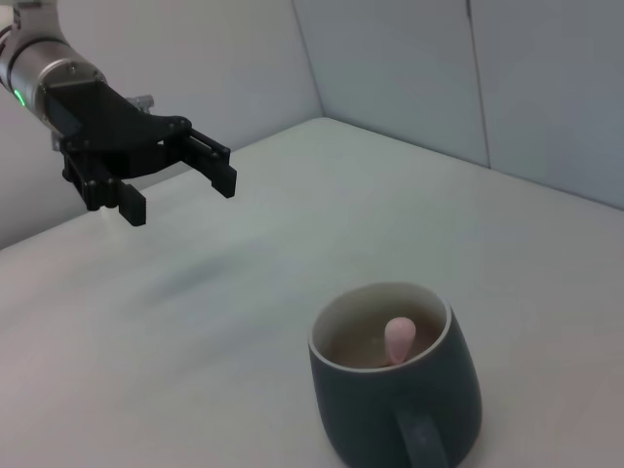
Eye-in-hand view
Q1. Along the viewing direction, how far away is the spot at (376, 264)?
A1. ~532 mm

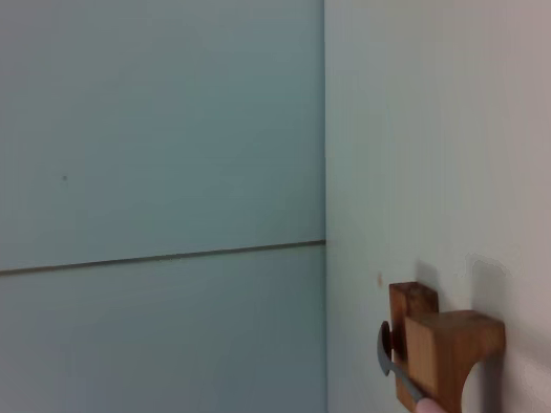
Q2. Along the viewing direction, how far away is the spot at (102, 272)?
A2. ~545 mm

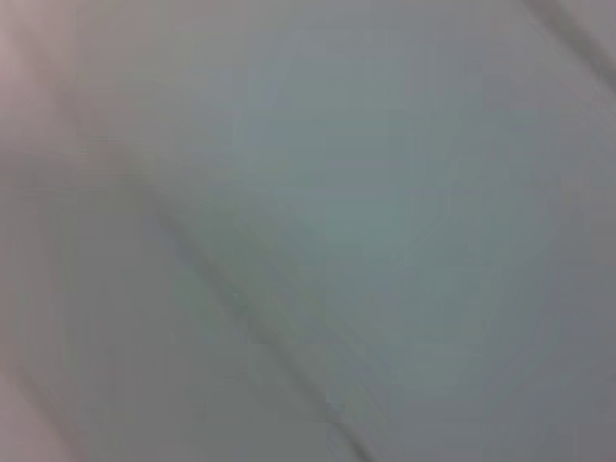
Q3. Along the viewing direction, how far away is the spot at (103, 398)?
A3. ~946 mm

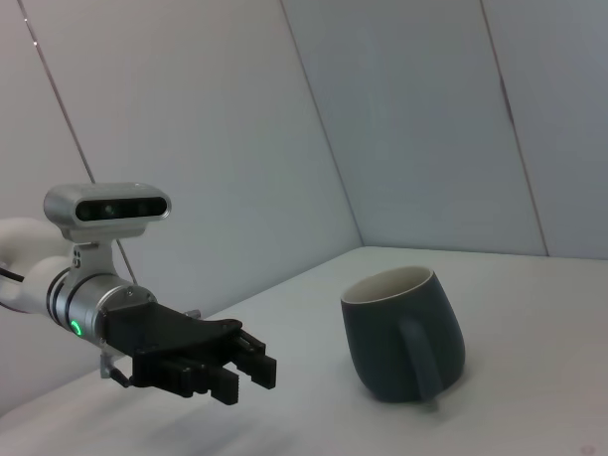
Q4. Along the viewing direction, how far away is the spot at (427, 291)?
A4. ~462 mm

